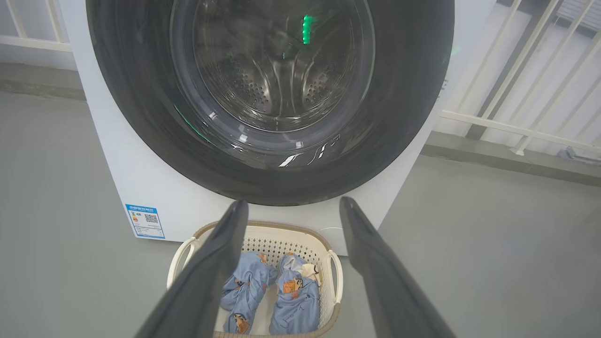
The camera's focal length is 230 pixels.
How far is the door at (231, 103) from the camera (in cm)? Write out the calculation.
Actual size ~ 45.8 cm
Edges: (116, 103), (434, 103)
Size in the image = 434 - 116 = 318 px
Distance = focal length * actual size / size in the image = 230 * 45.8 / 318 = 33.1 cm
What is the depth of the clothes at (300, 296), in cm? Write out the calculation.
Actual size ~ 8.2 cm
Edges: (277, 293), (318, 300)
Size in the image = sqrt((318 - 277)**2 + (300 - 293)**2) = 42 px
Distance = focal length * actual size / size in the image = 230 * 8.2 / 42 = 44.9 cm
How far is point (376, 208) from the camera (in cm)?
50.9
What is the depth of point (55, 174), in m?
0.68
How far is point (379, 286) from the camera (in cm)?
6.9
